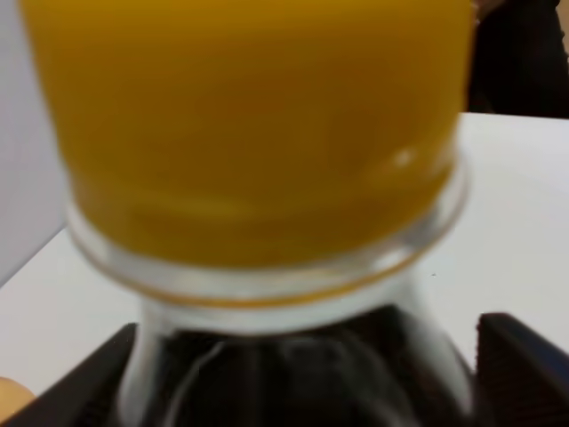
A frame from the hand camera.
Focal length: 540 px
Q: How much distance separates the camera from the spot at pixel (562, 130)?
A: The spot at pixel (562, 130) sits about 45.4 centimetres away.
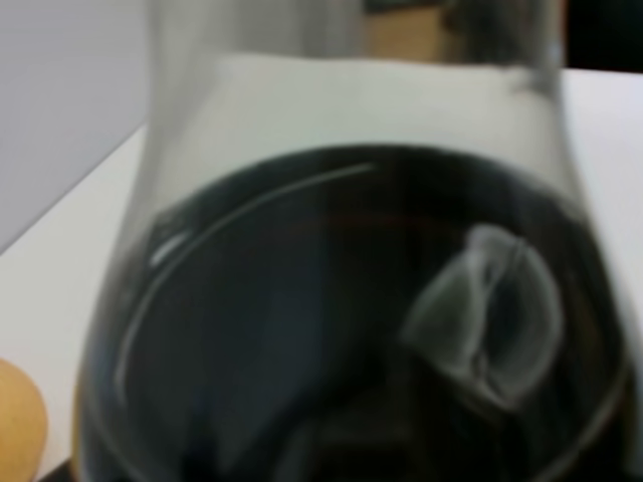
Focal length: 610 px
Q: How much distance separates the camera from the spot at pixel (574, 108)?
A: The spot at pixel (574, 108) sits about 42.8 centimetres away.
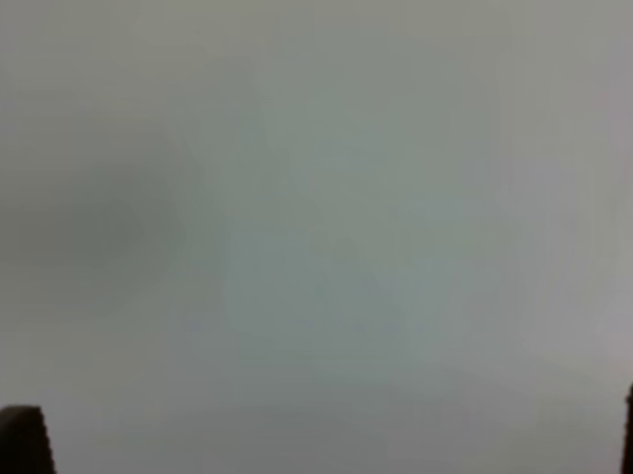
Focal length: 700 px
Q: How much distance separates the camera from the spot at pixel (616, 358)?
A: The spot at pixel (616, 358) sits about 26.4 centimetres away.
